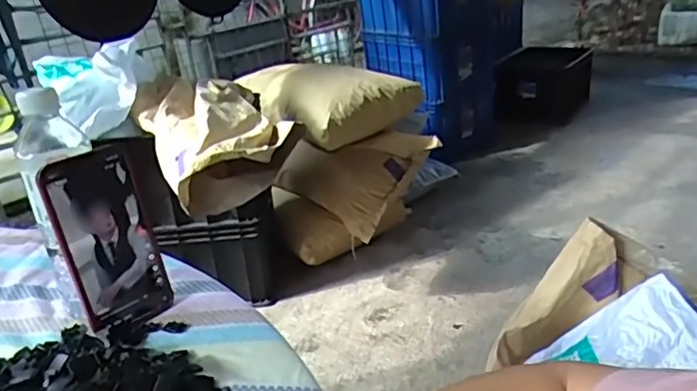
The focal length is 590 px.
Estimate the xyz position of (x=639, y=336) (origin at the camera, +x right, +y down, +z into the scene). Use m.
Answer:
(0.456, 0.221, 0.926)

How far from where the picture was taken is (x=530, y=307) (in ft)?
3.67

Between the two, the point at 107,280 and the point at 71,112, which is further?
the point at 71,112

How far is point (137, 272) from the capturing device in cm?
54.0

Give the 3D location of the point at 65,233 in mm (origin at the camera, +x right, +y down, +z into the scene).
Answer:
(-238, 32, 497)

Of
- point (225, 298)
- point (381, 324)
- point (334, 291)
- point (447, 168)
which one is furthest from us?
point (447, 168)

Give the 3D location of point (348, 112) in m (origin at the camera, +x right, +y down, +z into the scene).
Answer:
(-0.002, -0.313, 2.221)

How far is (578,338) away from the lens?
1.03m

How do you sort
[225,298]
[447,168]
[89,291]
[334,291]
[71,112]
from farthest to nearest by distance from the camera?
[447,168]
[334,291]
[71,112]
[225,298]
[89,291]

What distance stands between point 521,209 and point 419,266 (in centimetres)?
63.0

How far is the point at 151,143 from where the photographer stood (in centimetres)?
172.7

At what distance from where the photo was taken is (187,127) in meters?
1.73

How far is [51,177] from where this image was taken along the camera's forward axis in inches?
19.10

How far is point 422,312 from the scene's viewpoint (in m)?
1.90

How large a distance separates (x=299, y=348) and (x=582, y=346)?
1004 millimetres

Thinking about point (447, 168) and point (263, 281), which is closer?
point (263, 281)

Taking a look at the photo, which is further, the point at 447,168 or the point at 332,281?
the point at 447,168

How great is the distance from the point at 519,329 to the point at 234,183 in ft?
2.99

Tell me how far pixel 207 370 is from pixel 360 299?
5.204ft

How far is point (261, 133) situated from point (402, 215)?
0.85 meters

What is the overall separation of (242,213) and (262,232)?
10.7cm

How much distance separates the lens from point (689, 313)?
91.2 cm

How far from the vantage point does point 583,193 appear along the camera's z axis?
259.1 cm
